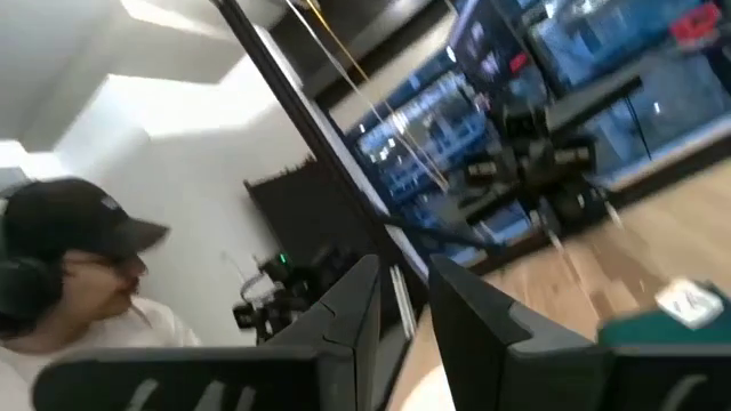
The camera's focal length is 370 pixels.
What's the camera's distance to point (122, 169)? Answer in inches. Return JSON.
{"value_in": 123.3}
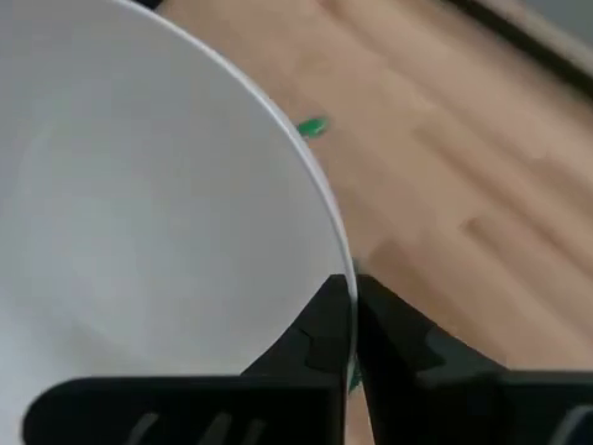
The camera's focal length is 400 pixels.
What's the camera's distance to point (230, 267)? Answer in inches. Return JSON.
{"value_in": 5.2}
